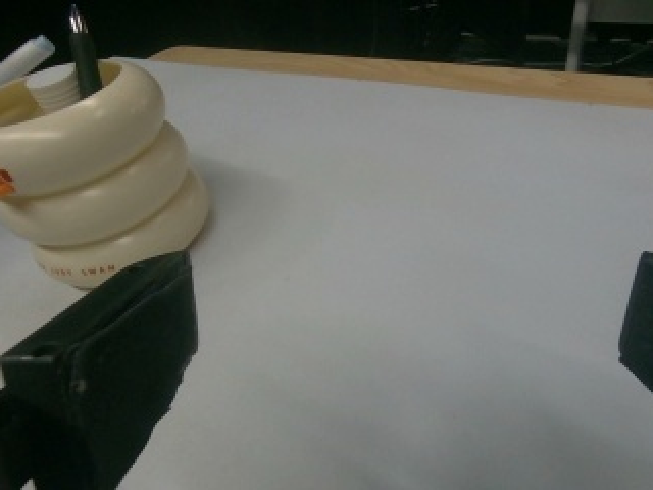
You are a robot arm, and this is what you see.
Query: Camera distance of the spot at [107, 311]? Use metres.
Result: About 0.067 metres from the camera.
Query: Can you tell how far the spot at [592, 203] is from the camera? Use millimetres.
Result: Depth: 234 millimetres.
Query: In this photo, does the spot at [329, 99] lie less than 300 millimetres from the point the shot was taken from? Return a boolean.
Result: false
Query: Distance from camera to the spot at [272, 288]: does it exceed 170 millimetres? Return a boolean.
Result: true
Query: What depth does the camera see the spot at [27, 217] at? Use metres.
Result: Maybe 0.222 metres.
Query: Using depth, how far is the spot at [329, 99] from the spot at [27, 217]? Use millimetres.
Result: About 255 millimetres apart.
